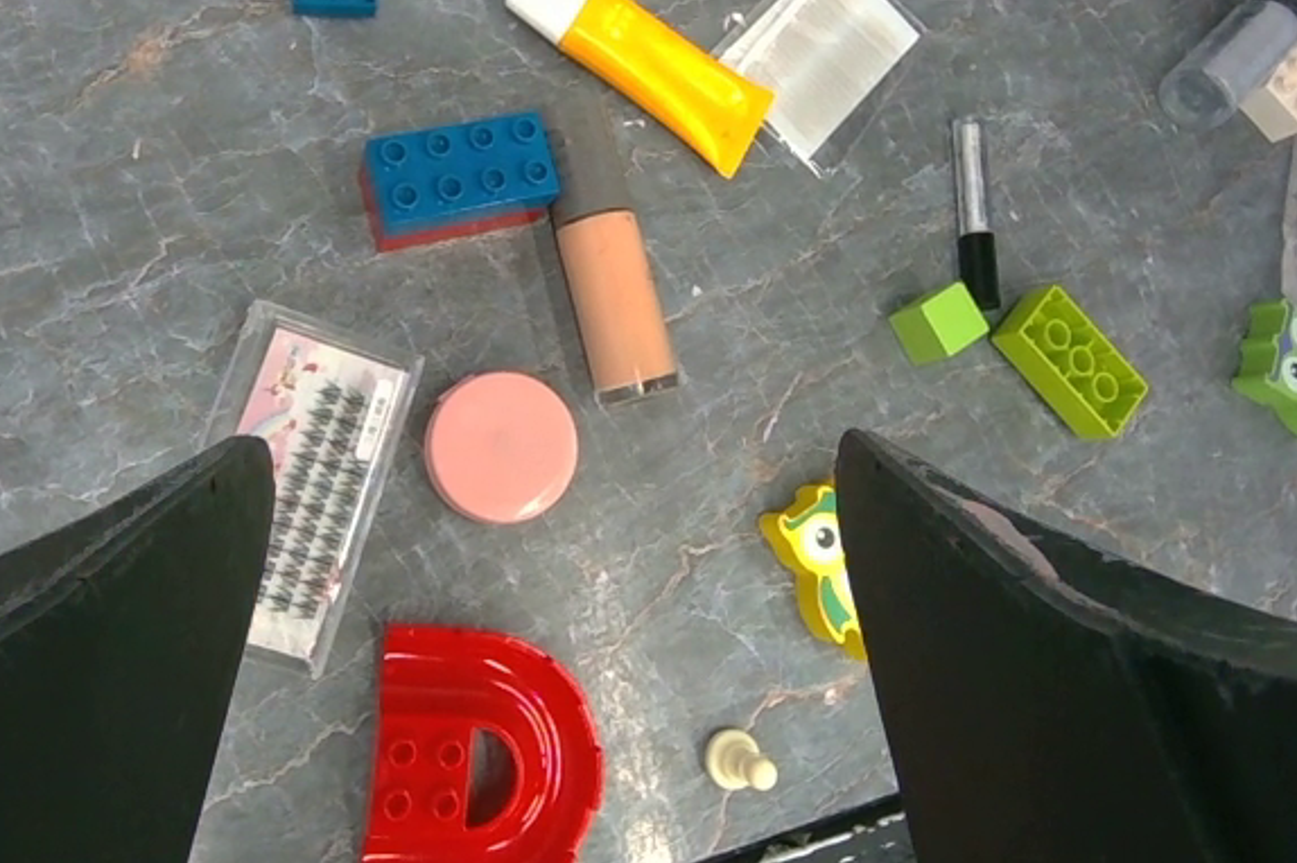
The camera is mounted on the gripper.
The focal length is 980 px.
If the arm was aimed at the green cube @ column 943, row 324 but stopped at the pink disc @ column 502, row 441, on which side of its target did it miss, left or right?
Left.
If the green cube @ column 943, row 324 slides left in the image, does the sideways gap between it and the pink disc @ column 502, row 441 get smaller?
Yes.
